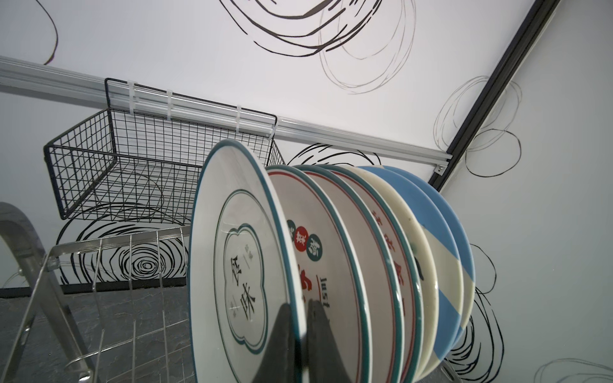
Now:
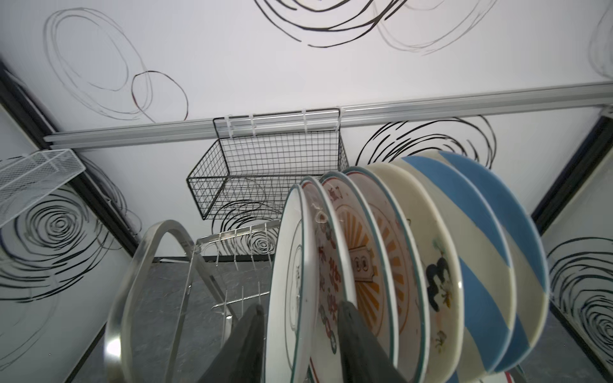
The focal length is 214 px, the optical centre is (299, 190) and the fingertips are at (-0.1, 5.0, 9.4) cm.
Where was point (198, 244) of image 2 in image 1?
[53, 254]
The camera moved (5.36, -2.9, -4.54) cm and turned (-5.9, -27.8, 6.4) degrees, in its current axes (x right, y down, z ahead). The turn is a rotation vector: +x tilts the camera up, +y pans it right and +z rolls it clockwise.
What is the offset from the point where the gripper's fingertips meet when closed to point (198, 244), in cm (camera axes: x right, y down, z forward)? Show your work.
Match in image 1: (53, 254)
Lens distortion: small
Without the rotation = (53, 254) rotated by (5.9, 27.8, -6.4) degrees = (223, 229)
Parallax in x = 223 - 198 = 25 px
Pixels from centre = 223 - 299 = -76 px
Depth = (focal length * move right - pixels from centre * move ahead) / parallax = (214 * 5.36 - (-76) * (-4.54)) / 25 = (1147.04 - 345.04) / 25 = 802 / 25 = 32.1 cm
Right of the camera: about -15.2 cm
Down from the camera: about 7.6 cm
Offset = (right, down, depth) - fingertips = (-15.2, 7.6, 32.1) - (-0.1, 5.0, 9.4) = (-15.1, 2.6, 22.7) cm
Between the fingers? no
